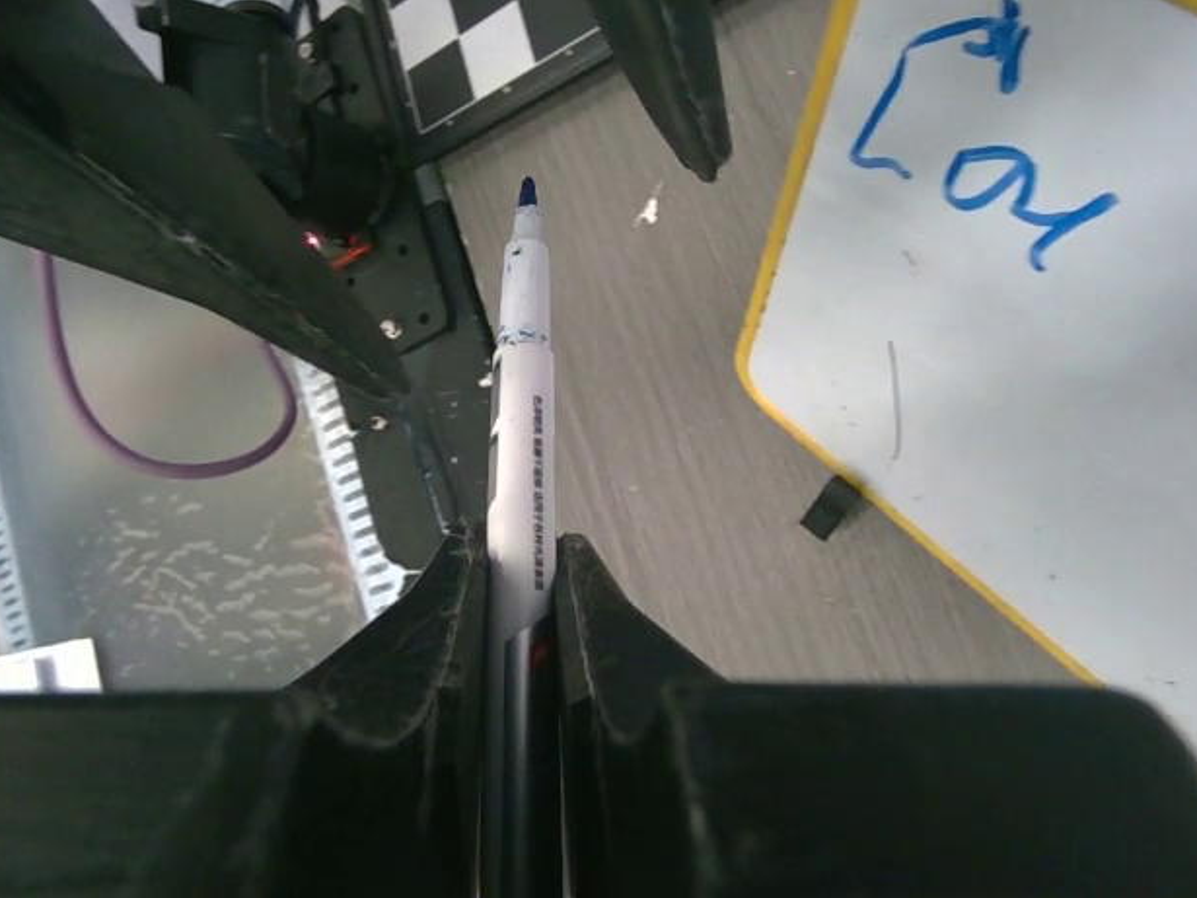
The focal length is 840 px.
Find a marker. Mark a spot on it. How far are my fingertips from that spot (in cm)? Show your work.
Where the fingertips would meet: at (523, 547), depth ≈ 14.9 cm
Marker: at (518, 764), depth ≈ 10.2 cm
Ahead = object depth - fingertip depth = 10.2 - 14.9 = -4.7 cm
Right of the fingertips ≈ 0.0 cm
Down from the fingertips ≈ 2.1 cm
Total distance = √(ahead² + right² + down²) = √((-4.7)² + 0.0² + 2.1²) = 5.1 cm
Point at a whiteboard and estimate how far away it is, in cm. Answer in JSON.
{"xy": [1057, 341], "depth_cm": 21.3}
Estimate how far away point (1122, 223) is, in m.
0.180
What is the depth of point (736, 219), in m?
0.372
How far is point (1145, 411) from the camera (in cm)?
20.5
